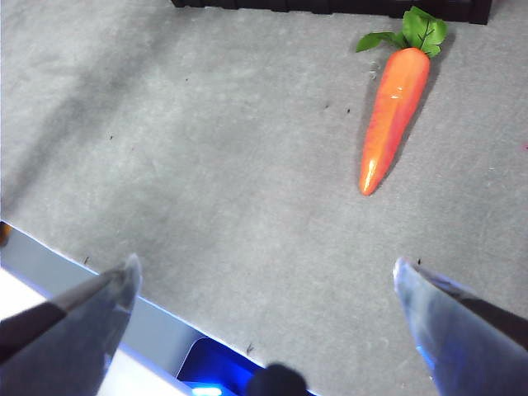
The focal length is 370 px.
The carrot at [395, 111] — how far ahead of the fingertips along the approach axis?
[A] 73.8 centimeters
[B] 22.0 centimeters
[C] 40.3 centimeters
B
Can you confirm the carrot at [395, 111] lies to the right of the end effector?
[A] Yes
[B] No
A
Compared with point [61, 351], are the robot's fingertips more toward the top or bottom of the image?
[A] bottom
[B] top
B
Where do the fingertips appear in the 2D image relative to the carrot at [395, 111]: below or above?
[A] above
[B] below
B
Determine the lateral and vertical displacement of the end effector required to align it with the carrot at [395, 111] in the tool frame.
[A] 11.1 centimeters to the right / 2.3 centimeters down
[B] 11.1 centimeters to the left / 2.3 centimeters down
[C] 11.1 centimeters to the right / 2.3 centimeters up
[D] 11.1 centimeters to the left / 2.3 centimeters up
C
